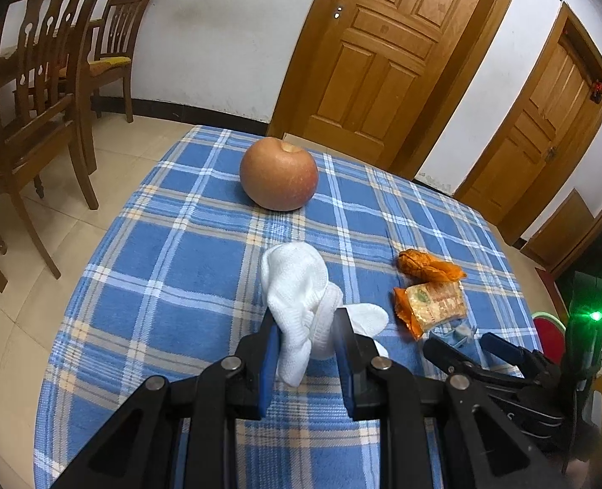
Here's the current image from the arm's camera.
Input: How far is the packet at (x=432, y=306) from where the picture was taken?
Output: 200 millimeters.
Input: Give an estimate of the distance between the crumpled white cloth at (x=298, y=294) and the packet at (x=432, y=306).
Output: 146 millimeters.
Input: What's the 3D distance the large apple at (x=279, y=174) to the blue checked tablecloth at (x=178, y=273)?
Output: 115 millimeters.
